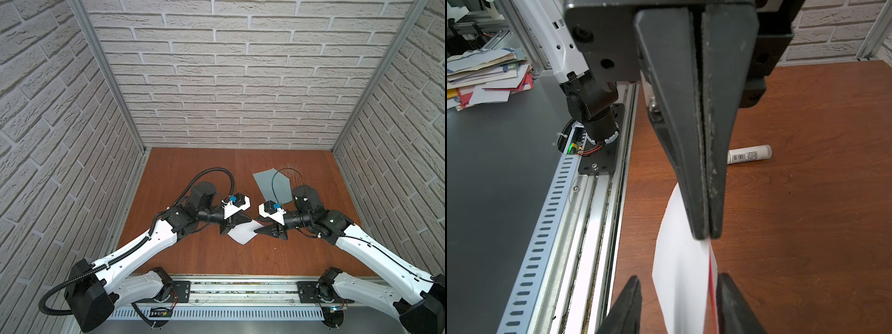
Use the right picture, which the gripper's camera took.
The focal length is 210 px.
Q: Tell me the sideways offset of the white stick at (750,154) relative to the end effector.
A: 14.1 cm to the right.
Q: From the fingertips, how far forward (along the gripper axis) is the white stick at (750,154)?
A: 30.5 cm.
